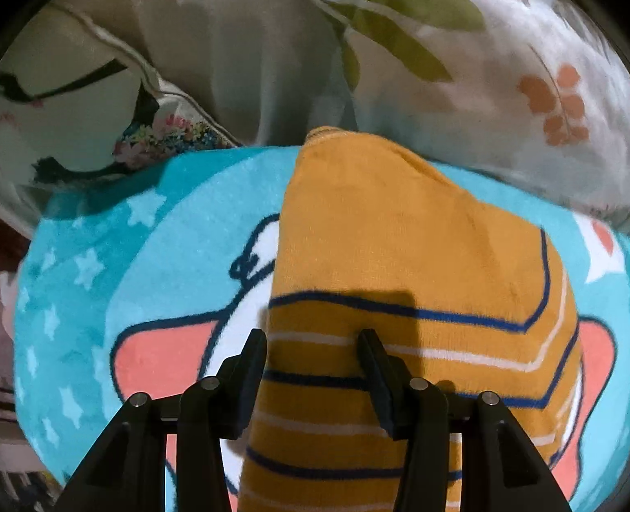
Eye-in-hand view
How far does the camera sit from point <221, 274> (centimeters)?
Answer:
17.5 centimeters
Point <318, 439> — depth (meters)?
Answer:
0.081 meters
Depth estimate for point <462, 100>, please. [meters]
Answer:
0.135 meters
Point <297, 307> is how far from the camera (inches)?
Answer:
4.4 inches
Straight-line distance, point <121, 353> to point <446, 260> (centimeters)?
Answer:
24.9 centimeters
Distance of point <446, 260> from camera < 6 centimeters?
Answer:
no
